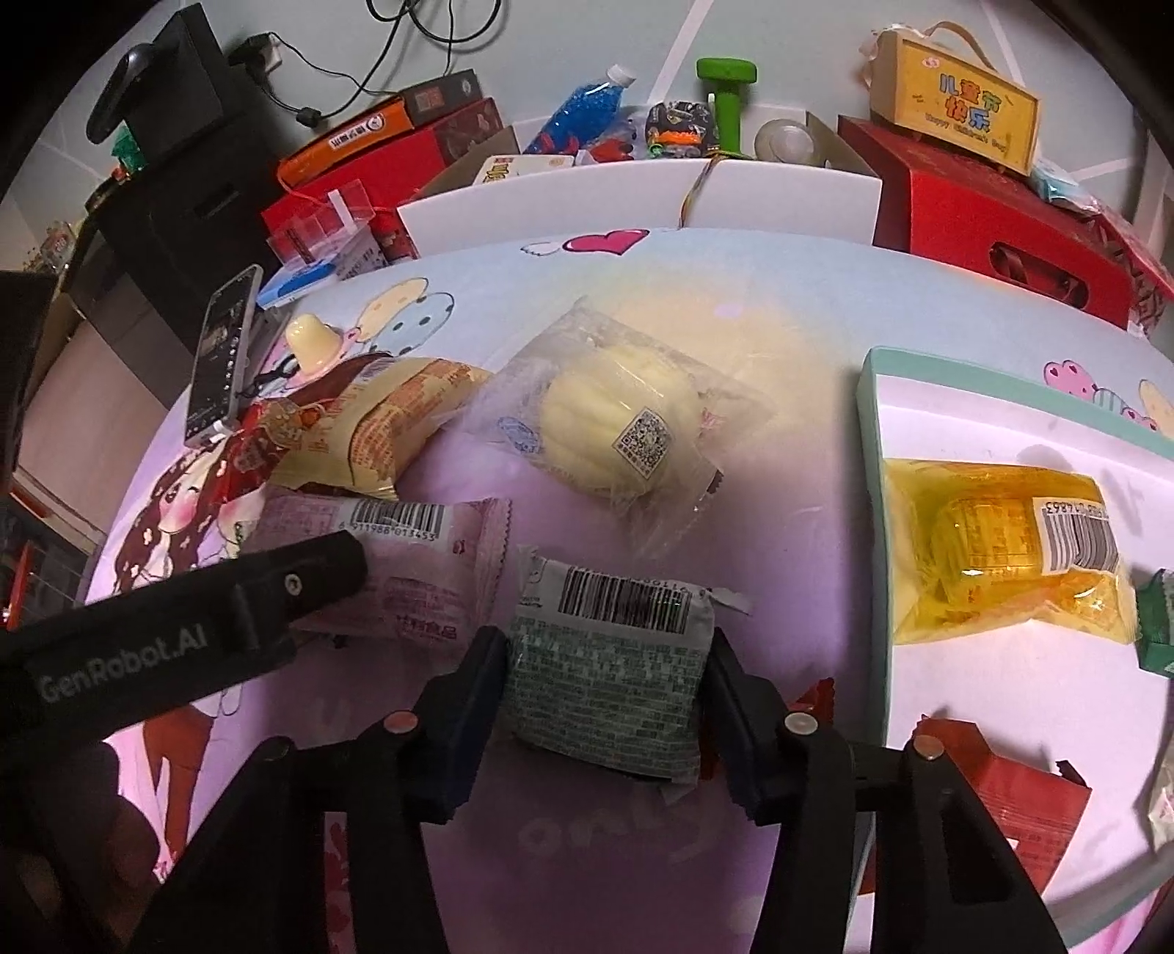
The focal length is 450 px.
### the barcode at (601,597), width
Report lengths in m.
0.011 meters

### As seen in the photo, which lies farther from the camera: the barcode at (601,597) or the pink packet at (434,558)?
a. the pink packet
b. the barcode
a. the pink packet

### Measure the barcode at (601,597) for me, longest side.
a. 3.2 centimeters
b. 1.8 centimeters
a. 3.2 centimeters

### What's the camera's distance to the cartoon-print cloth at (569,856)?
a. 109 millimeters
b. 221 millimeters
a. 109 millimeters

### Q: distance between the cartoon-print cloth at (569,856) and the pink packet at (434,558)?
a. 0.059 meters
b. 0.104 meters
b. 0.104 meters

